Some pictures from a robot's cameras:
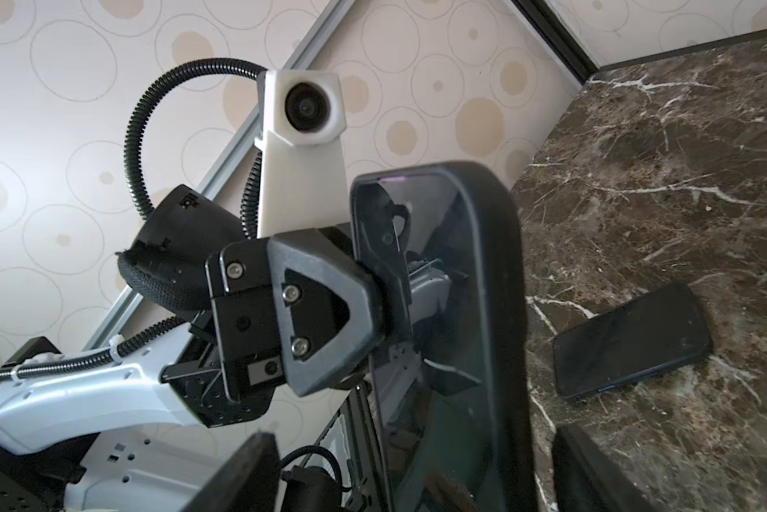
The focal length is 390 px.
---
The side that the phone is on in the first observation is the right.
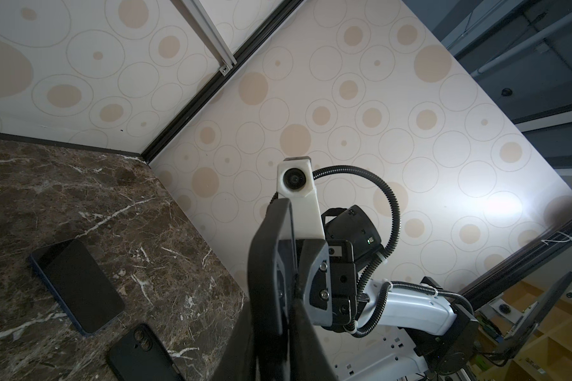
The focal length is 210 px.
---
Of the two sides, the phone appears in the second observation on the left.
